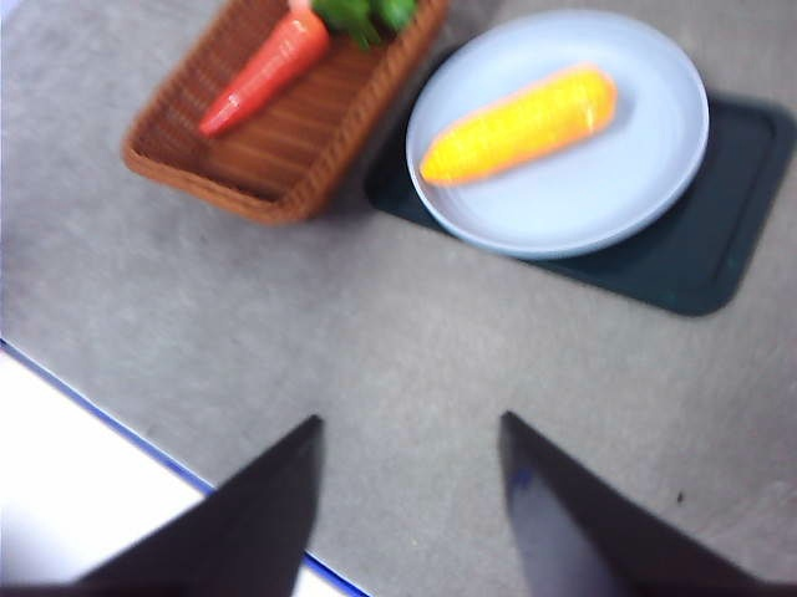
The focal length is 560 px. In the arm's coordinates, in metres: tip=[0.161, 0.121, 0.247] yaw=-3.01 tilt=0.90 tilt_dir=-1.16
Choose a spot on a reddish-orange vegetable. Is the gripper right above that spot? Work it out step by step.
Reddish-orange vegetable: pixel (264, 72)
Spot straight below the gripper: (535, 530)
Error right in the picture ≈ -0.177 m
Error up in the picture ≈ 0.344 m
Picture right, in the arm's axes = (cos(yaw), sin(yaw)) = (cos(-3.01), sin(-3.01)) = (-0.991, -0.131)
Picture up, in the arm's axes = (-sin(yaw), cos(yaw)) = (0.131, -0.991)
Move = error right × picture right + error up × picture up = -0.177 × (-0.991, -0.131) + 0.344 × (0.131, -0.991) = (0.220, -0.318) m
Goal = tip + move = (0.161, 0.121) + (0.220, -0.318) = (0.381, -0.197) m
Distance to move = √(0.220² + (-0.318)²) = 0.387 m
Lined up (within 0.02 m)? 0.387 ≥ 0.02, so no
